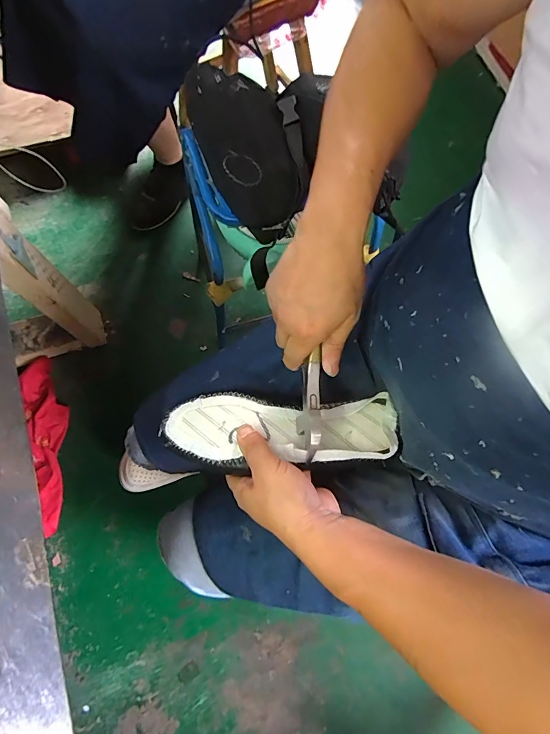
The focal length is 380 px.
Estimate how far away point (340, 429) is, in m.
0.362
